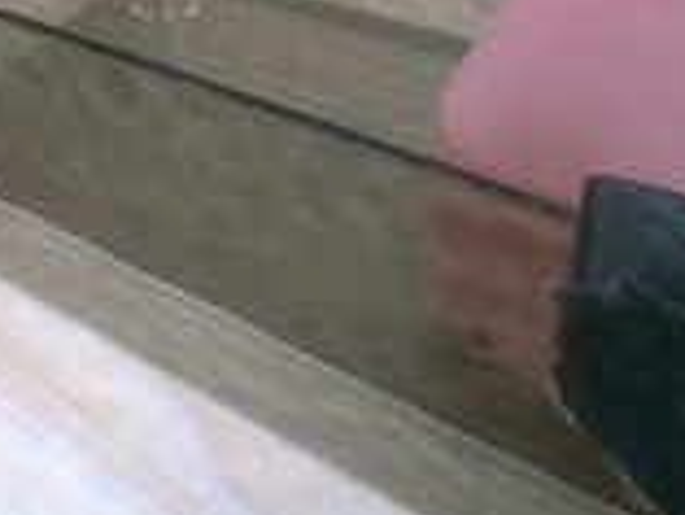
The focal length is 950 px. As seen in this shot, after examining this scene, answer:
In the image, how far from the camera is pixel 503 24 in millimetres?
186

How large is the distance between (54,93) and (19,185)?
52mm

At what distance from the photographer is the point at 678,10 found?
163mm

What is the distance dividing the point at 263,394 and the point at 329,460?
23 mm

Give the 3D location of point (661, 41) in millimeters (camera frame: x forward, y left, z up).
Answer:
(165, -50, 35)

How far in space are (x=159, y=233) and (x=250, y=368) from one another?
1.64 inches

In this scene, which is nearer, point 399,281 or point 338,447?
point 399,281

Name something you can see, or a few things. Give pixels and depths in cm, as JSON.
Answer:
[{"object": "bin", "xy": [255, 106], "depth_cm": 19.3}, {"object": "bottle", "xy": [665, 50], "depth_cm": 16.5}]

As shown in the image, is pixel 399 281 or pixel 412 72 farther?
pixel 412 72

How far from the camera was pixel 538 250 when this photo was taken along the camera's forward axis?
0.181 meters

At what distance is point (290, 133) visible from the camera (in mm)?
191

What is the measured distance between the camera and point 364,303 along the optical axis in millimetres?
219

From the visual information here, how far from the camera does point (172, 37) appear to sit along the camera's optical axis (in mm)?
345

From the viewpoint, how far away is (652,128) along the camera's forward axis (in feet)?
0.553

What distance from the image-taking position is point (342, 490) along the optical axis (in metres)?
0.222

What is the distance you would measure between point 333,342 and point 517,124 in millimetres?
77

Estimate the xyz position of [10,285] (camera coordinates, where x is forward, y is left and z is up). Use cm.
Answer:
(25.9, 9.3, -0.9)

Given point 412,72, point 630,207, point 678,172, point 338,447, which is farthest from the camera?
point 412,72
